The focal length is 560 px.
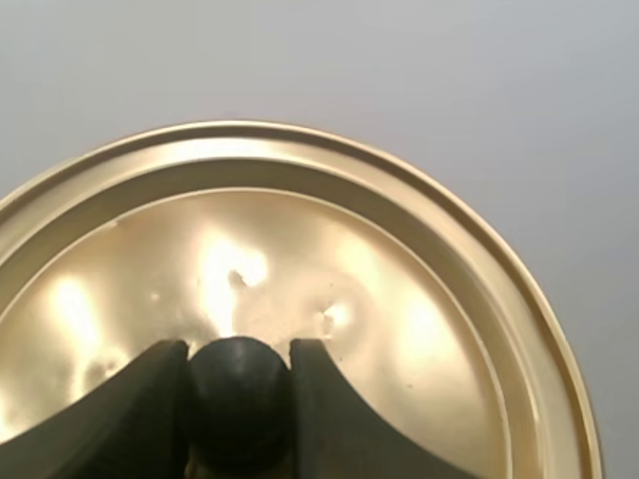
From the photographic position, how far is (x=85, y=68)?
1.309ft

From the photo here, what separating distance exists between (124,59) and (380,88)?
188 millimetres

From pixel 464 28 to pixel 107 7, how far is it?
0.268m

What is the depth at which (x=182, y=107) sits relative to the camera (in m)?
0.393

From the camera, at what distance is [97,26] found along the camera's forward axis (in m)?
0.408

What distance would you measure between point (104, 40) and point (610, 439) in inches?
18.33

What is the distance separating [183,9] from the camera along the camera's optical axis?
412mm

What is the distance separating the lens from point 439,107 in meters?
0.398

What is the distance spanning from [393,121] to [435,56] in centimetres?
6.0

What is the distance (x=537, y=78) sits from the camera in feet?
1.322

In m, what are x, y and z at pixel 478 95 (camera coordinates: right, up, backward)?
(0.113, 0.103, -0.400)

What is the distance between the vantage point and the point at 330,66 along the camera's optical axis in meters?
0.402

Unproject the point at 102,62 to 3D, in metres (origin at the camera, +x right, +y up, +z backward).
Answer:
(-0.159, 0.130, -0.400)

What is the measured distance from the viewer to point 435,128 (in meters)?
0.394

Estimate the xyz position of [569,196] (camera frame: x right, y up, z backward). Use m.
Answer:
(0.174, 0.030, -0.395)

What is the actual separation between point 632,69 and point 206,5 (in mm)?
315

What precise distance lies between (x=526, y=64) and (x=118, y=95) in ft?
0.967

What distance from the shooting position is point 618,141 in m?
0.397
